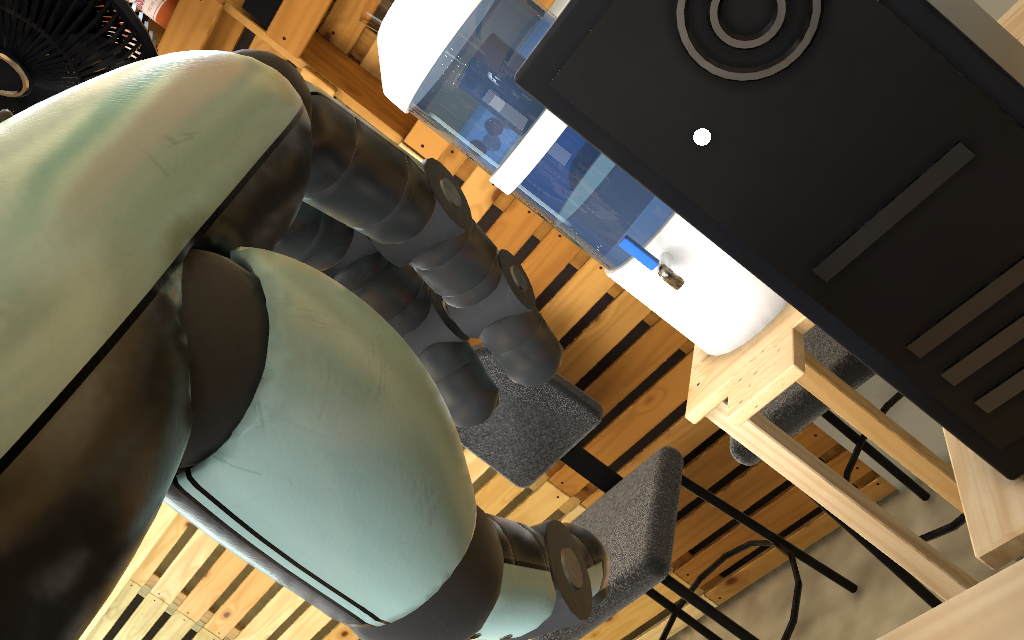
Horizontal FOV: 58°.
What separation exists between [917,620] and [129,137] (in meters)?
0.65

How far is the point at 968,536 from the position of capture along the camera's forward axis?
6.738 feet

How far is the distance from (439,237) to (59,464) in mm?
113

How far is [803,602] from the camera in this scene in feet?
7.89

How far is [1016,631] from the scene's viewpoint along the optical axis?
54.0cm

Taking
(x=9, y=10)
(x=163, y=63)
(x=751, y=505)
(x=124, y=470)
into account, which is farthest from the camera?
(x=751, y=505)

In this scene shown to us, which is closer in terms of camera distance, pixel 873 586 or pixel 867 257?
pixel 867 257

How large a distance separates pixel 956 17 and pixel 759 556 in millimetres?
2270

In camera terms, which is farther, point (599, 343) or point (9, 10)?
point (599, 343)

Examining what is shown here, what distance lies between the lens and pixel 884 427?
5.180 ft

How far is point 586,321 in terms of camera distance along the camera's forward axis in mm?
2368

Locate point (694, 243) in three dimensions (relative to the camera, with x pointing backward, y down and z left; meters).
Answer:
(-1.227, -0.103, -0.245)

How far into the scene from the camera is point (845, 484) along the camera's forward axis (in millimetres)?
1349

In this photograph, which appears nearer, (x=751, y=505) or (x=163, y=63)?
(x=163, y=63)

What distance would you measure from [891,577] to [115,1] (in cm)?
202.6

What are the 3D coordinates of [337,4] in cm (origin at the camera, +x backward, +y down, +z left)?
(-205.0, -70.6, 39.1)

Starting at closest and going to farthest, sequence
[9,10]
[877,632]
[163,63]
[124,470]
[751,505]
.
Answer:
[124,470]
[163,63]
[9,10]
[877,632]
[751,505]

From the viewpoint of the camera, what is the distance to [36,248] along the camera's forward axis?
72mm

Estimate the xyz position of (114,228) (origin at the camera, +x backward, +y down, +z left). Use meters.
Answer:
(-0.079, -0.008, 0.034)

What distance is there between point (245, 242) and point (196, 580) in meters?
3.55

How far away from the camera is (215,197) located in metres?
0.10

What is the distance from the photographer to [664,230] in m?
1.22

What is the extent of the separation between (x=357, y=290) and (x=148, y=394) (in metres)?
0.12
